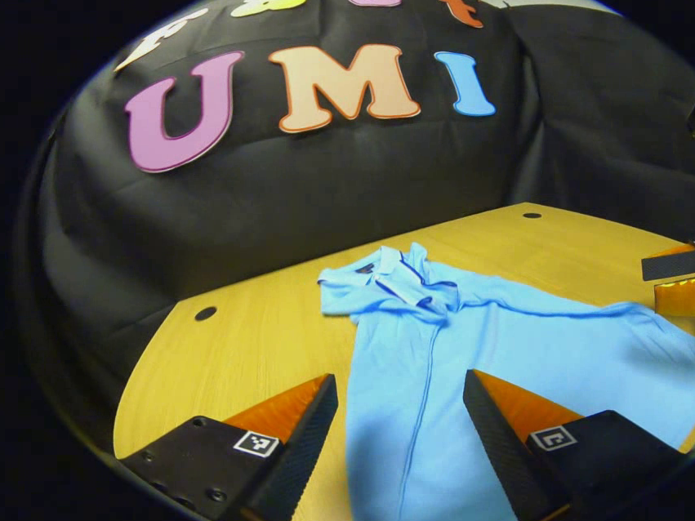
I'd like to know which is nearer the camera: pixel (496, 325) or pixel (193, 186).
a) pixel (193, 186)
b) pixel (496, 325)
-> b)
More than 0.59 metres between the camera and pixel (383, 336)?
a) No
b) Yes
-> a)
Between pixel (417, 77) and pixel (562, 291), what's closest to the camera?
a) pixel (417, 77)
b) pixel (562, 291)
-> b)
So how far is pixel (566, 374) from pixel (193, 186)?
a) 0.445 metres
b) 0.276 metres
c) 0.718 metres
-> c)
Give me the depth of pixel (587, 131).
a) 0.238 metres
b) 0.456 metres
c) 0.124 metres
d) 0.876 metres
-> b)
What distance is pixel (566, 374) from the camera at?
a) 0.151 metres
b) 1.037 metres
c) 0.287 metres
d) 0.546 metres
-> a)
